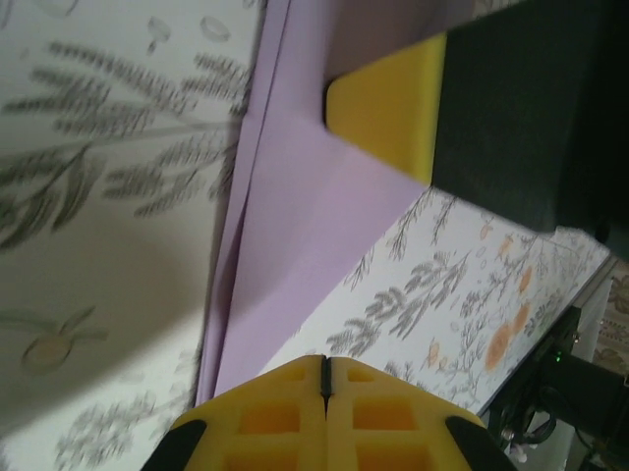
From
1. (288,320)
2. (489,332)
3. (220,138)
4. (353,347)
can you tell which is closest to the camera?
(220,138)

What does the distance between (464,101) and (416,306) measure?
0.397 ft

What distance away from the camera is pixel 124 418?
0.099 meters

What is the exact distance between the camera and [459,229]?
0.198 metres

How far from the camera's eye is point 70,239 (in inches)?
3.15

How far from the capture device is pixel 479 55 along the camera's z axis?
8.3 centimetres

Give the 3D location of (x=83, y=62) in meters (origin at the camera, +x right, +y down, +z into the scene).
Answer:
(-0.046, -0.034, 0.074)

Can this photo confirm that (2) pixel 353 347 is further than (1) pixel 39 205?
Yes

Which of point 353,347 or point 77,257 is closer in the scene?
point 77,257

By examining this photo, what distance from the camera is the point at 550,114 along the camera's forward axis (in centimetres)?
8.2

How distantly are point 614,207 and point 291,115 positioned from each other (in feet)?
0.276

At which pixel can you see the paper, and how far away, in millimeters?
(295, 236), 123 millimeters

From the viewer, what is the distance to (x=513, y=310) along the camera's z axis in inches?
11.56

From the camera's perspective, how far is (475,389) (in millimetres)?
281

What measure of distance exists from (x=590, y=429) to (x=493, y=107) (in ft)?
1.214

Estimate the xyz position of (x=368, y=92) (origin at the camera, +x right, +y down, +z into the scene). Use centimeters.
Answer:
(1.3, -3.8, 10.1)

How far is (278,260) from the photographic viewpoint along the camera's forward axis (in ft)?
0.395

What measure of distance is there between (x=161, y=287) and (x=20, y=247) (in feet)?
0.102
